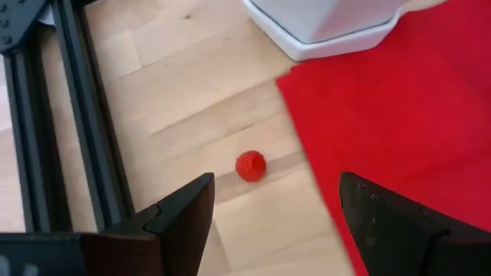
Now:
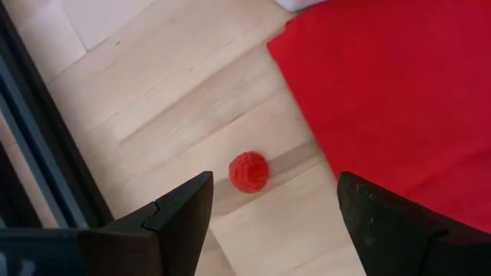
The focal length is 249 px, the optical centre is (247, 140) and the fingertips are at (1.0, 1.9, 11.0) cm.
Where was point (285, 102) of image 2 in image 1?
[285, 120]
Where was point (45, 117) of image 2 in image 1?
[100, 109]
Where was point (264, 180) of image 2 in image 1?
[262, 174]
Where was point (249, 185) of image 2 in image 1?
[251, 174]
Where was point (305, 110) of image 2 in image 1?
[299, 128]
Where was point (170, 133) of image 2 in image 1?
[192, 133]
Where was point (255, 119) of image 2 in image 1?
[260, 129]
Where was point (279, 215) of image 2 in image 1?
[270, 205]
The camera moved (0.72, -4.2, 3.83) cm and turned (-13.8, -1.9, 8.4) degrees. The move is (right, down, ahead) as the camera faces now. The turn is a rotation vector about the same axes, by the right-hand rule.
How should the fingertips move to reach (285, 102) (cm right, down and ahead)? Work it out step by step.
Same point in image 1: (285, 120)
Lens distortion: small
Corrected for the turn = (285, 120) rotated by (13.8, 1.9, -8.4) degrees = (288, 51)
Disparity in y = 51 - 102 = -51 px
Pixels from centre = 51 - 140 = -89 px
Depth = (focal length × move down - pixels from centre × move ahead) / disparity = (249 × (-4.2) - (-89) × 3.83) / (-51) = (-1045.8 - (-340.87)) / (-51) = -704.93 / (-51) = 13.8 cm
Right of the camera = (x - centre x) × depth / focal length = (285 - 247) × 13.8 / 249 = 2.1 cm
Down from the camera = (y - centre y) × depth / focal length = (102 - 140) × 13.8 / 249 = -2.1 cm
Offset = (right, down, depth) - fingertips = (2.1, -2.1, 13.8) - (1.0, 1.9, 11.0) = (1.1, -4.0, 2.8) cm
Between the fingers? no
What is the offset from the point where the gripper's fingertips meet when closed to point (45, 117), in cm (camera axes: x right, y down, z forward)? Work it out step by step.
Same point in image 1: (100, 109)
Lens distortion: small
Corrected for the turn = (100, 109) rotated by (13.8, 1.9, -8.4) degrees = (96, 69)
Disparity in x = 96 - 45 = 51 px
Pixels from centre = 96 - 247 = -151 px
Depth = (focal length × move right - pixels from centre × move ahead) / disparity = (249 × 0.72 - (-151) × 3.83) / 51 = (179.28 - (-578.33)) / 51 = 757.61 / 51 = 14.9 cm
Right of the camera ≈ -12.3 cm
Down from the camera ≈ -1.4 cm
Offset = (right, down, depth) - fingertips = (-12.3, -1.4, 14.9) - (1.0, 1.9, 11.0) = (-13.3, -3.3, 3.9) cm
Between the fingers? no
